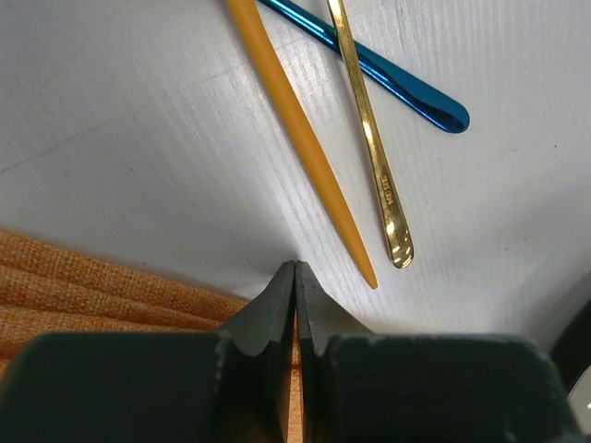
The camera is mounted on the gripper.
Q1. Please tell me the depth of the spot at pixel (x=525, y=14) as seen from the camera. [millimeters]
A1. 131 millimeters.

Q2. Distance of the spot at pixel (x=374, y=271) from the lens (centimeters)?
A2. 16.6 centimeters.

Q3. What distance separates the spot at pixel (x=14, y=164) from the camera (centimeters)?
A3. 10.2 centimeters.

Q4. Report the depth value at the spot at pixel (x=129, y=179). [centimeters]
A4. 11.4 centimeters.

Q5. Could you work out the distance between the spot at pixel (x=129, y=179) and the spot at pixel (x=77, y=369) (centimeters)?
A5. 9.3 centimeters.

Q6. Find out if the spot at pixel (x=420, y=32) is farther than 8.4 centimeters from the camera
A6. Yes.

